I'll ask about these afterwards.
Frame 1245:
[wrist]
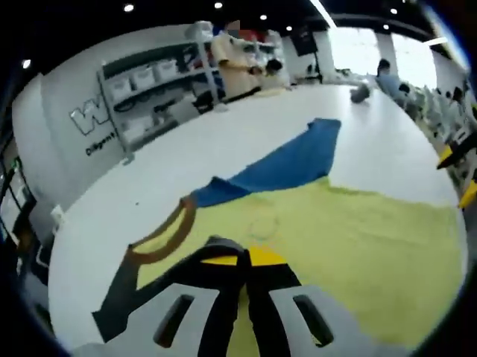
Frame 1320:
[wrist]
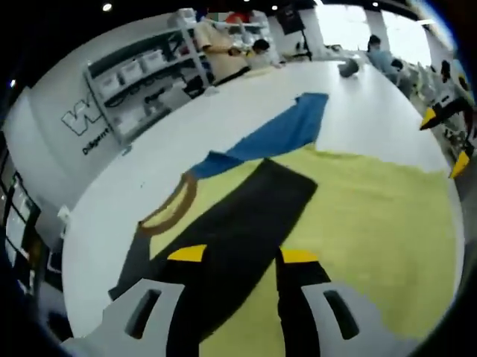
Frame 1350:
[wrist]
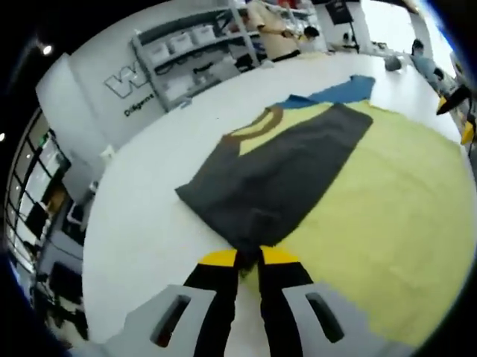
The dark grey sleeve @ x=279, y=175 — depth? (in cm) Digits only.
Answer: 17.0
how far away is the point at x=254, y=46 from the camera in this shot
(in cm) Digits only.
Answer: 216.7
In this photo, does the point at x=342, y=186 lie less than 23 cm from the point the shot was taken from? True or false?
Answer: True.
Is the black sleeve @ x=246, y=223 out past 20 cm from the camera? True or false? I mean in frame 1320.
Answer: False.
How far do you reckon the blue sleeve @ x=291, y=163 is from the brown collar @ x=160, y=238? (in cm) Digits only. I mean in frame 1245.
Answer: 23.5
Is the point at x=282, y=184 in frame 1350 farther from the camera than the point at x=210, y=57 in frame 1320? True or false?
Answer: False.
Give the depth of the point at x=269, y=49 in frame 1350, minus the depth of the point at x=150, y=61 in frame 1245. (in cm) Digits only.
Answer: -57.2
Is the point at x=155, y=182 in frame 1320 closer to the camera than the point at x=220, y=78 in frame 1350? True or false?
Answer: True.
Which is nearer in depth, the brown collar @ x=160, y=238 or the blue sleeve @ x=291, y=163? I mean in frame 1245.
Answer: brown collar
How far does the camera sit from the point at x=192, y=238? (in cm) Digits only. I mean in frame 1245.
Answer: 17.9
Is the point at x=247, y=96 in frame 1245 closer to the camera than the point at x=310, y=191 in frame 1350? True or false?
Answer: False.
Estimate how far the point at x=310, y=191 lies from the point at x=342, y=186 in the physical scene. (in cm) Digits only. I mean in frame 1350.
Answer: 3.5
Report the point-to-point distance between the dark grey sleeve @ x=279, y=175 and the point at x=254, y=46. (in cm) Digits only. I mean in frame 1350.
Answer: 314.5
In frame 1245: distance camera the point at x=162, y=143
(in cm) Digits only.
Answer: 64.5
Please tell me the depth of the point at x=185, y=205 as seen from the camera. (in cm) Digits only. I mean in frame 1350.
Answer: 19.8
